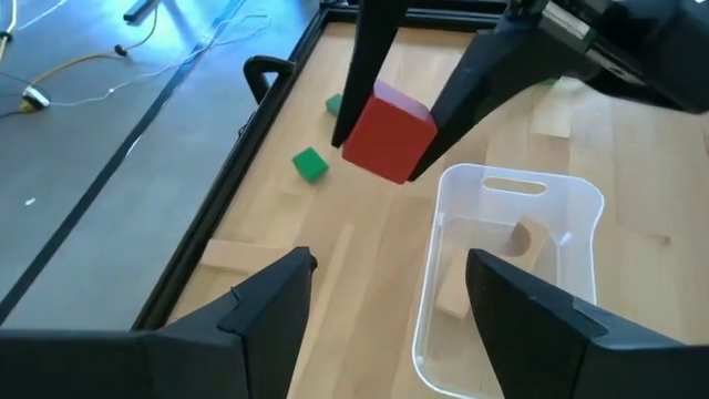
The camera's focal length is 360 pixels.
Point (615, 167) has a depth from the camera of 1.3 ft.
The estimated distance from point (422, 229) to point (122, 75) is 7.8 ft.
The z-distance from the camera to point (214, 110) is 6.0 ft.
